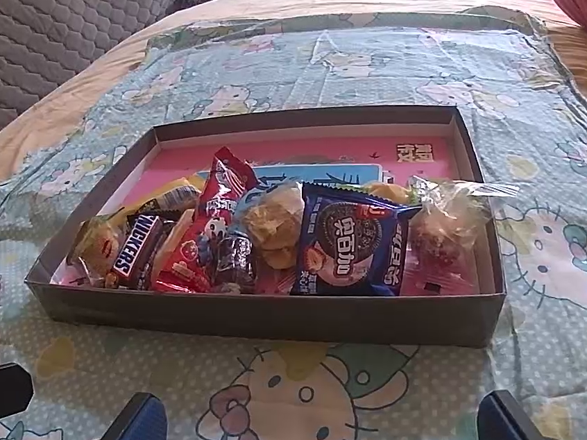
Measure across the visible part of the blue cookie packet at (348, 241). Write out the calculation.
Actual span ~ 6.0 cm
Edges: (299, 236), (407, 248)
Span in the image = sqrt((407 - 299)**2 + (248 - 236)**2) = 109 px
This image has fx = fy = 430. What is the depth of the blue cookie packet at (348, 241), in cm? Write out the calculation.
Distance = focal length * actual span / span in the image = 430 * 6.0 / 109 = 23.7 cm
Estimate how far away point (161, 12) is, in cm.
101.9
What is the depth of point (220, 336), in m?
0.239
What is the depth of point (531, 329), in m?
0.213
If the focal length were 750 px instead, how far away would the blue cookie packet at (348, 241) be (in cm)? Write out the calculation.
Distance = focal length * actual span / span in the image = 750 * 6.0 / 109 = 41.3 cm
